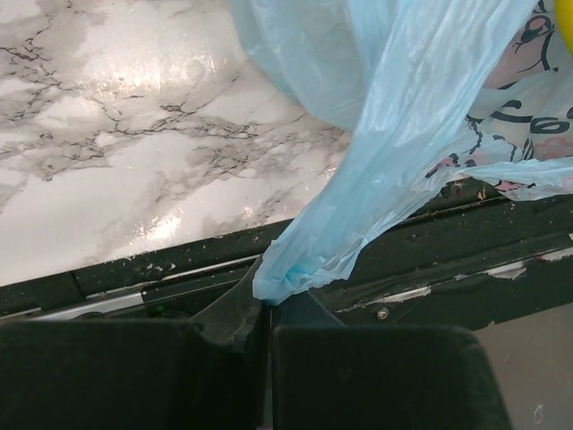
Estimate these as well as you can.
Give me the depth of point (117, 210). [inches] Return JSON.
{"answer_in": 10.4}

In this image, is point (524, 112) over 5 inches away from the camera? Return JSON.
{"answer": true}

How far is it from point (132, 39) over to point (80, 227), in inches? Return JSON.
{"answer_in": 5.6}

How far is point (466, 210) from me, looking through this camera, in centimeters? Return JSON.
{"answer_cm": 31.1}

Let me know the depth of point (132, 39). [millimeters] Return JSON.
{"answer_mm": 236}

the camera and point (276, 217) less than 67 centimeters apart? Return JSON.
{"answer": true}

